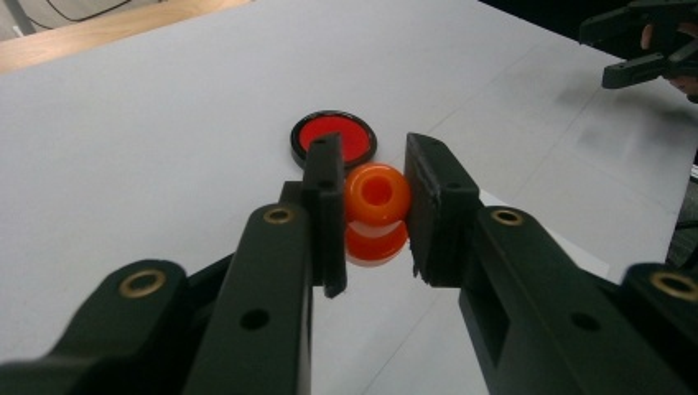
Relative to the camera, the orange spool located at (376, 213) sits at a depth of 10.2 centimeters.
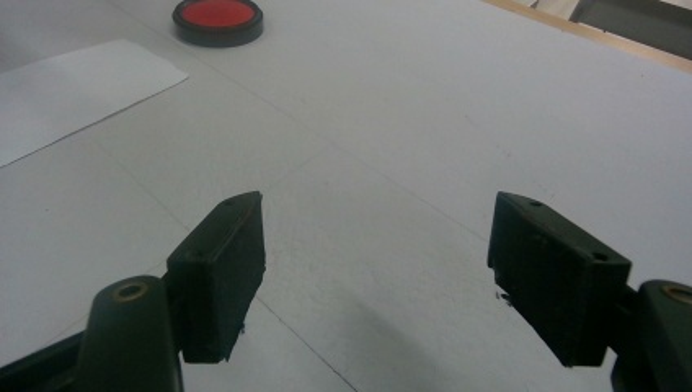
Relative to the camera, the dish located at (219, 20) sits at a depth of 26.9 centimeters.
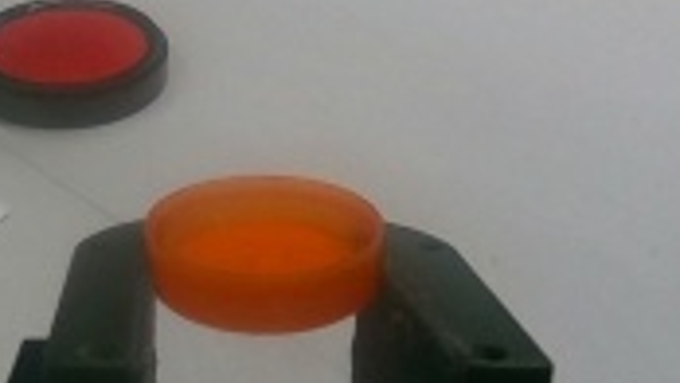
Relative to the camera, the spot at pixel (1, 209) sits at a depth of 22.7 centimeters.
